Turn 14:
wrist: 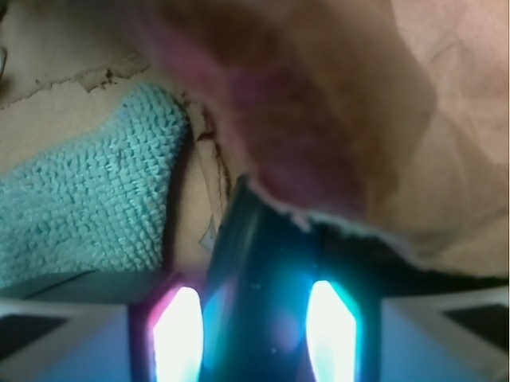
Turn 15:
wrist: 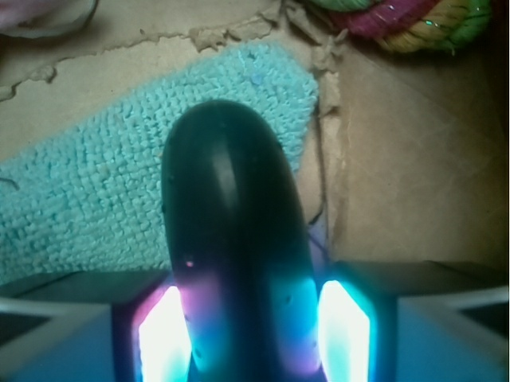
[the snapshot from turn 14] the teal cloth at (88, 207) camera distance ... 3 inches
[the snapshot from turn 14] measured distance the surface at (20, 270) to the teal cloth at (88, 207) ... 1 inch
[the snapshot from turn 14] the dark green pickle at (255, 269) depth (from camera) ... 3 inches
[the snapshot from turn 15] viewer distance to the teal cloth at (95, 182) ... 3 inches
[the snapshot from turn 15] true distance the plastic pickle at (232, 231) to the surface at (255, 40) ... 2 inches
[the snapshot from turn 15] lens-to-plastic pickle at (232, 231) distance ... 2 inches
